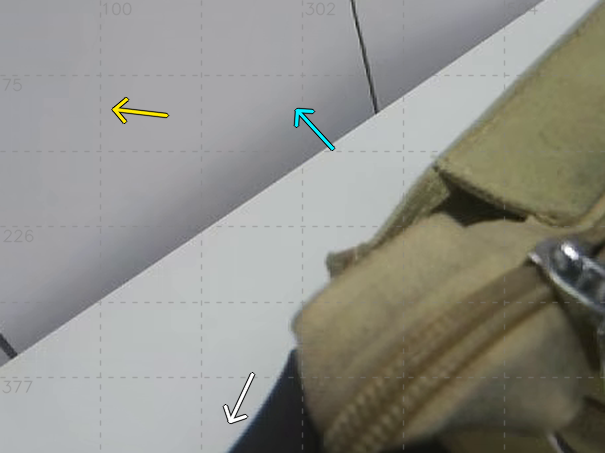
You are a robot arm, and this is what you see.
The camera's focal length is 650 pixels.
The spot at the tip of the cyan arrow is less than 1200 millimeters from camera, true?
Yes.
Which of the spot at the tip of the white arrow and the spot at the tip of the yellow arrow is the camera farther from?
Farther: the spot at the tip of the yellow arrow
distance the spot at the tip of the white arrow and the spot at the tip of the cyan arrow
Estimated: 276 millimeters.
